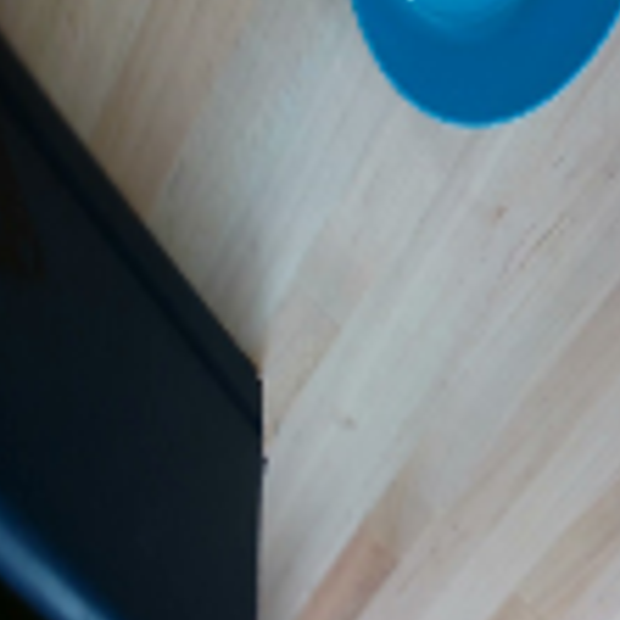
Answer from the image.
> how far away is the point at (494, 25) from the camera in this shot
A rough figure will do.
364mm.
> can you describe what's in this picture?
a rounded blue object cut off by the top edge sits on a pale wood surface, with a large dark angular shape along the left side.
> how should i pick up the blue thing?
move the camera so all of it is in view first, then grip it gently by its edge.
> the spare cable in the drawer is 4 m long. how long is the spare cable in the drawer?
the spare cable in the drawer is 4 m long.
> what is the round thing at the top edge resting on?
it's resting on a light wooden surface with diagonal planks.
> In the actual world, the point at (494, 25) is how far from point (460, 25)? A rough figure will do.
17mm.
